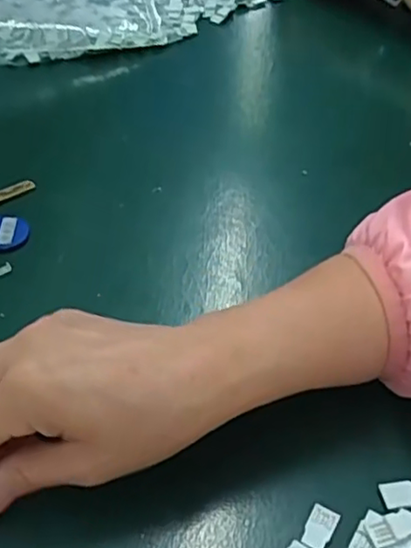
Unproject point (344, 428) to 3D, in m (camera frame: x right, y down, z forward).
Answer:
(0.066, 0.075, 0.311)

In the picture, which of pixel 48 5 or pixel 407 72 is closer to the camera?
pixel 407 72

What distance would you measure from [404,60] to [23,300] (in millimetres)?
399

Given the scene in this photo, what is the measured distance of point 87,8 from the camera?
622 mm

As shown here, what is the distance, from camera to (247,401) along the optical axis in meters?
0.270

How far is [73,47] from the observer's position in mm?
562

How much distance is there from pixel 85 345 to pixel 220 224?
0.600 ft

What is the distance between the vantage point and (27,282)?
382 mm

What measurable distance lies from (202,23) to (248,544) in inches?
19.20

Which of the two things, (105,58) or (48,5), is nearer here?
(105,58)

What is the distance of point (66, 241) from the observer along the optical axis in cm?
41.1

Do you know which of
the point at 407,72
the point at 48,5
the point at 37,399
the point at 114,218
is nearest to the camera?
the point at 37,399

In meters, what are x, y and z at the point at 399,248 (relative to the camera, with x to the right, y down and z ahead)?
(0.086, -0.011, 0.295)

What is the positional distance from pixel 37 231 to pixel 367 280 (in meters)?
0.220

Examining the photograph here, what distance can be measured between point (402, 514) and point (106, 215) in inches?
10.25

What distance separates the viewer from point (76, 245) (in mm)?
407

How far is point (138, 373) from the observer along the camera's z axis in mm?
252

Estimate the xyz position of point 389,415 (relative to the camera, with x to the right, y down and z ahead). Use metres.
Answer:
(0.088, 0.069, 0.316)

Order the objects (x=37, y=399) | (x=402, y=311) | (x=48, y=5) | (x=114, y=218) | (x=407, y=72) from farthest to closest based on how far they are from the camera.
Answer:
(x=48, y=5), (x=407, y=72), (x=114, y=218), (x=402, y=311), (x=37, y=399)

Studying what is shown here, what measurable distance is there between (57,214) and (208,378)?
220 millimetres

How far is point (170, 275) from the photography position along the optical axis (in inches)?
15.35

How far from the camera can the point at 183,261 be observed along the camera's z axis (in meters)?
0.399
